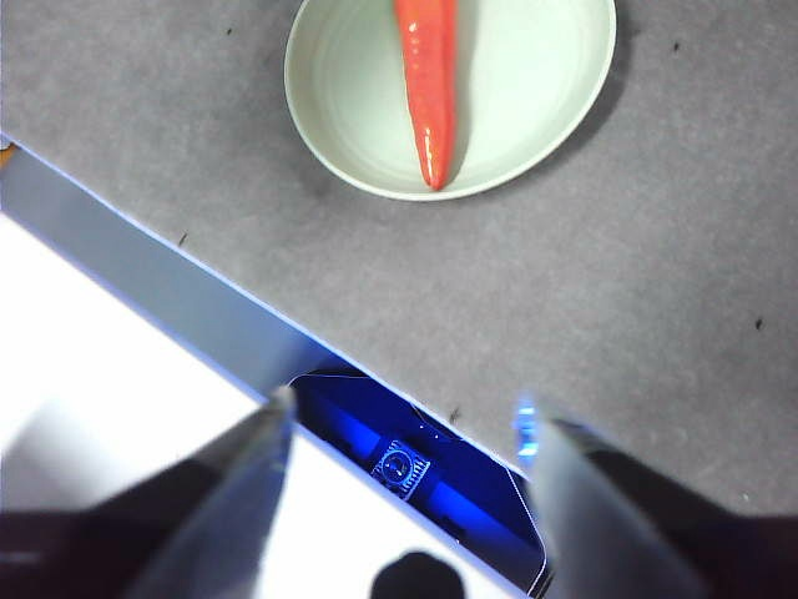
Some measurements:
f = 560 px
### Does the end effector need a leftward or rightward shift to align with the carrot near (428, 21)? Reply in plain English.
Going by the photo, right.

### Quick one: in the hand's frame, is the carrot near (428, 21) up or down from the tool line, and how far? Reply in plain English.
Shift 103 millimeters up.

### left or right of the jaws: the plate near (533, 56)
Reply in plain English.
For the plate near (533, 56), it's right.

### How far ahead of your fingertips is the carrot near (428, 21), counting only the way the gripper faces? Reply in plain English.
About 250 millimeters along the axis.

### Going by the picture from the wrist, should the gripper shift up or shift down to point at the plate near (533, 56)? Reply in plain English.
Up, in the camera frame.

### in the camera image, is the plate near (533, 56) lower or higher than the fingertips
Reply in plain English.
The plate near (533, 56) is higher in the camera image.

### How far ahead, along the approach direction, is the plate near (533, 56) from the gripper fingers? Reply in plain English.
Around 258 millimeters to go.

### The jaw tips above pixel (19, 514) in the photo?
Yes.

